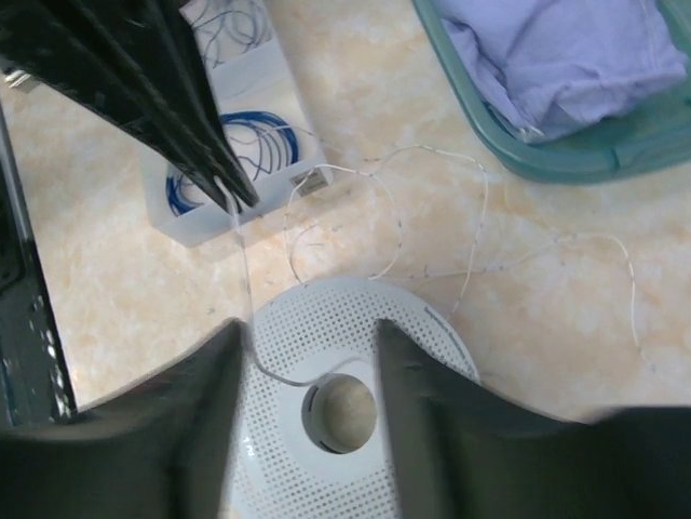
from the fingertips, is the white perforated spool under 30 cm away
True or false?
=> True
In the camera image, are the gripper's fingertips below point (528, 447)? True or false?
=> False
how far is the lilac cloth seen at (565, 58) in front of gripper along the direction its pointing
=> 27.7 cm
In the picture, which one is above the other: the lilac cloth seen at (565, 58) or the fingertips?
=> The lilac cloth seen at (565, 58)
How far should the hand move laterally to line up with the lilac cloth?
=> 19.4 cm right
